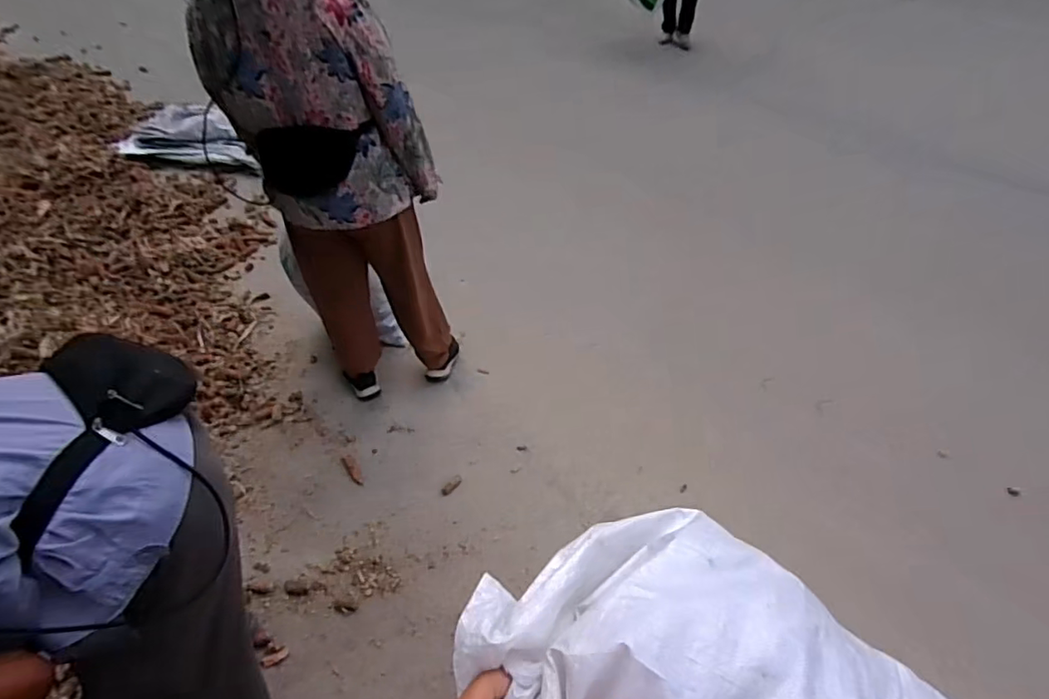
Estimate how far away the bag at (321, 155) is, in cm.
141.6
